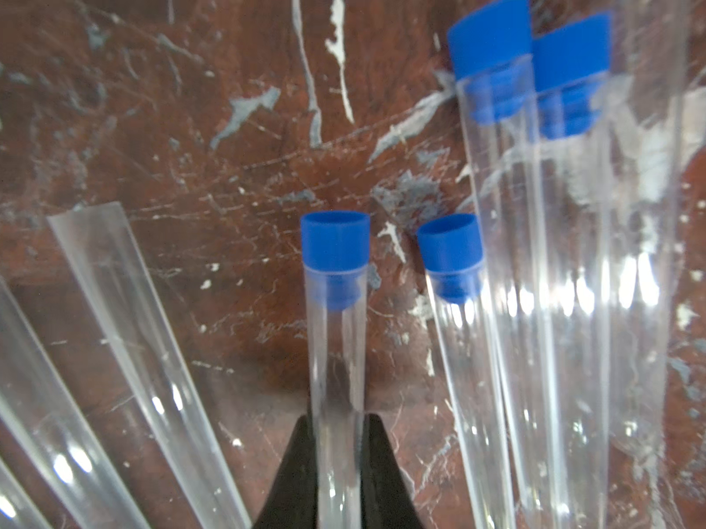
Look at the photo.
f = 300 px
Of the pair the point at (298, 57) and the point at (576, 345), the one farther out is the point at (576, 345).
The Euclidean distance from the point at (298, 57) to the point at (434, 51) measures 3.3 centimetres.
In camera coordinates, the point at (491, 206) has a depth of 8.2 centimetres.
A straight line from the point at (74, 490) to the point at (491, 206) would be 17.6 centimetres long.
